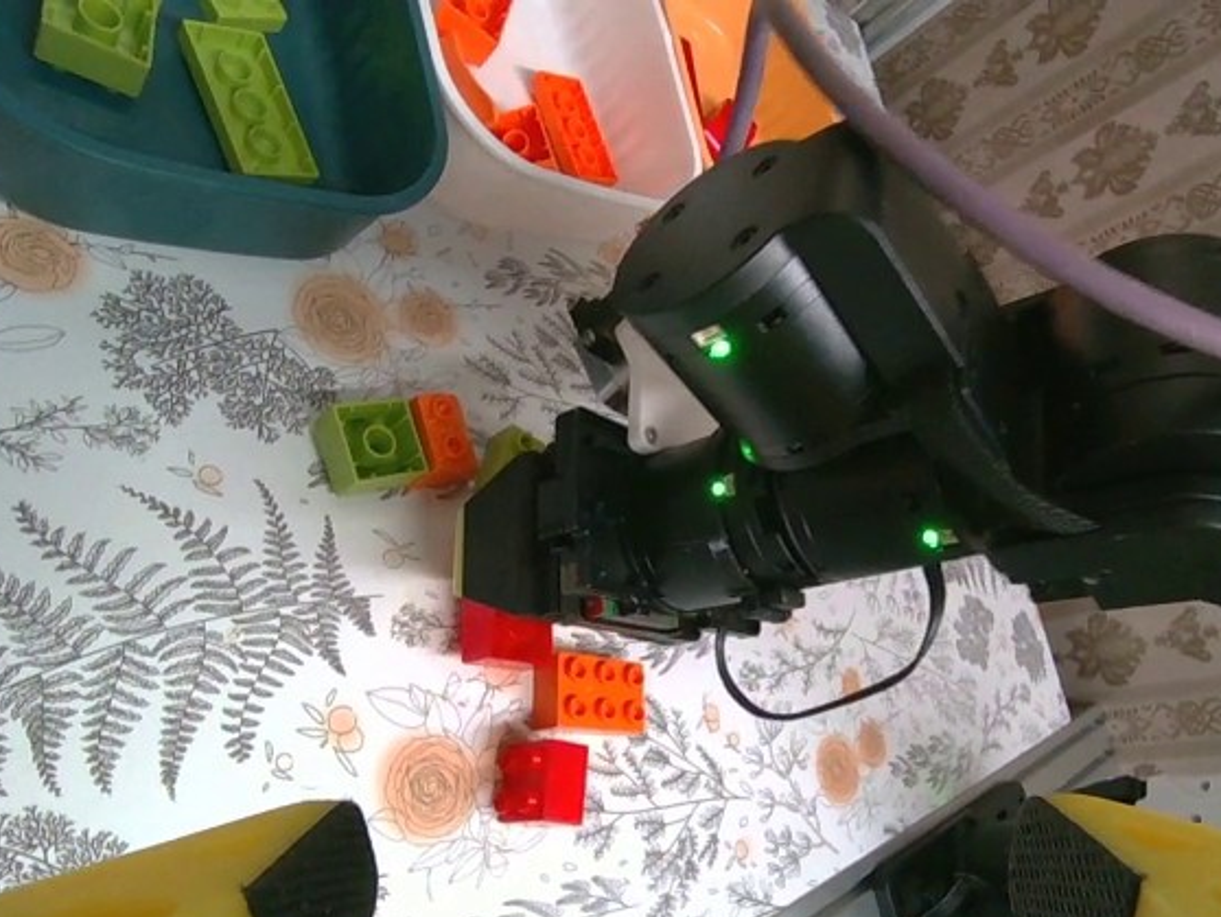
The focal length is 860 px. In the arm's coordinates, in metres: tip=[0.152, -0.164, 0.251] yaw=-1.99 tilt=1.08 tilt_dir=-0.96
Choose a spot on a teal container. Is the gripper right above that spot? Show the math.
Teal container: pixel (90, 158)
Where the gripper would land: (133, 874)
Gap right in the picture: about -0.067 m
Gap up in the picture: about 0.188 m
Picture right, in the arm's axes = (cos(yaw), sin(yaw)) = (cos(-1.99), sin(-1.99)) = (-0.407, -0.913)
Picture up, in the arm's axes = (-sin(yaw), cos(yaw)) = (0.913, -0.407)
Move = gap right * picture right + gap up * picture up = -0.067 * (-0.407, -0.913) + 0.188 * (0.913, -0.407) = (0.199, -0.015) m
Goal = tip + move = (0.152, -0.164) + (0.199, -0.015) = (0.351, -0.179) m
Length of the move = sqrt(0.199^2 + (-0.015)^2) = 0.200 m
Lined up (within 0.02 m)? 0.200 >= 0.02, so no
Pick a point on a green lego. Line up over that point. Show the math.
Green lego: pixel (237, 77)
Where the gripper would land: (133, 874)
Gap right in the picture: about -0.032 m, after correcting for the viewing angle (in raw pixels, the point is right of the landing spot)
Gap up in the picture: about 0.290 m
Picture right, in the arm's axes = (cos(yaw), sin(yaw)) = (cos(-1.99), sin(-1.99)) = (-0.407, -0.913)
Picture up, in the arm's axes = (-sin(yaw), cos(yaw)) = (0.913, -0.407)
Move = gap right * picture right + gap up * picture up = -0.032 * (-0.407, -0.913) + 0.290 * (0.913, -0.407) = (0.278, -0.089) m
Goal = tip + move = (0.152, -0.164) + (0.278, -0.089) = (0.430, -0.253) m
Length of the move = sqrt(0.278^2 + (-0.089)^2) = 0.292 m
Lined up to begin with (within 0.02 m)? 0.292 >= 0.02, so no
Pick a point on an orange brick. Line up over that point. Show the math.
Orange brick: pixel (587, 690)
Where the gripper would land: (133, 874)
Gap right in the picture: about 0.153 m
Gap up in the picture: about 0.075 m
Picture right, in the arm's axes = (cos(yaw), sin(yaw)) = (cos(-1.99), sin(-1.99)) = (-0.407, -0.913)
Picture up, in the arm's axes = (-sin(yaw), cos(yaw)) = (0.913, -0.407)
Move = gap right * picture right + gap up * picture up = 0.153 * (-0.407, -0.913) + 0.075 * (0.913, -0.407) = (0.006, -0.170) m
Goal = tip + move = (0.152, -0.164) + (0.006, -0.170) = (0.158, -0.334) m
Length of the move = sqrt(0.006^2 + (-0.170)^2) = 0.170 m
Lined up to begin with (within 0.02 m)? 0.170 >= 0.02, so no
